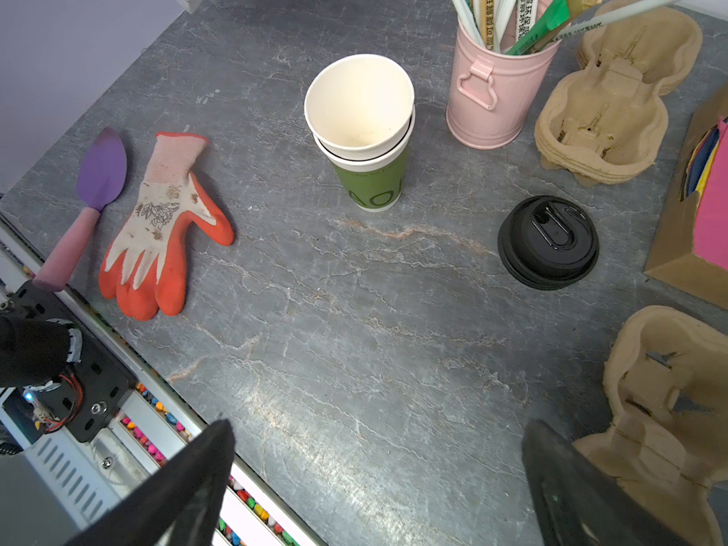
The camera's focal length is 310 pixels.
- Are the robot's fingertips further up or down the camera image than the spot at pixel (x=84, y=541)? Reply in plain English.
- The robot's fingertips are further up in the camera image.
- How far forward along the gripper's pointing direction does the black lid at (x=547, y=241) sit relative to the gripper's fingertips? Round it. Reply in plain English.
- Looks like 21 centimetres.
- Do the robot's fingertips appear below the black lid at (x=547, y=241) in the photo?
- Yes.
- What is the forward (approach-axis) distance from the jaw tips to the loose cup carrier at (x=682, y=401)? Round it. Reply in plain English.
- Approximately 14 centimetres.
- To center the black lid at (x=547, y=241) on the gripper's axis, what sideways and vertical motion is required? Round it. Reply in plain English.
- The sideways and vertical offset from the gripper's axis to the black lid at (x=547, y=241) is 16 centimetres to the right and 2 centimetres down.
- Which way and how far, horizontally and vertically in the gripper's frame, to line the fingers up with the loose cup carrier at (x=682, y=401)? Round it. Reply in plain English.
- It's 28 centimetres to the right and 14 centimetres down in the gripper's frame.
